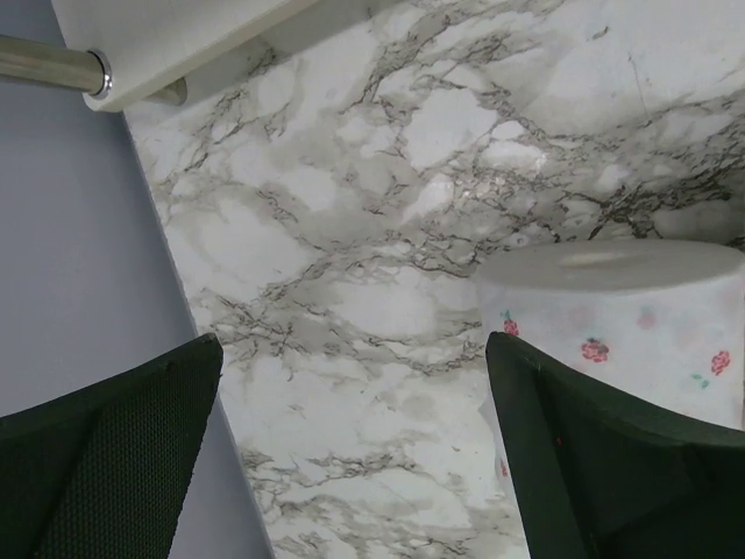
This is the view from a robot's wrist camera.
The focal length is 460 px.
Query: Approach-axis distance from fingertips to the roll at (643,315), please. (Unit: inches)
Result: 0.5 inches
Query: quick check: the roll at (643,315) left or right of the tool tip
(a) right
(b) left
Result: a
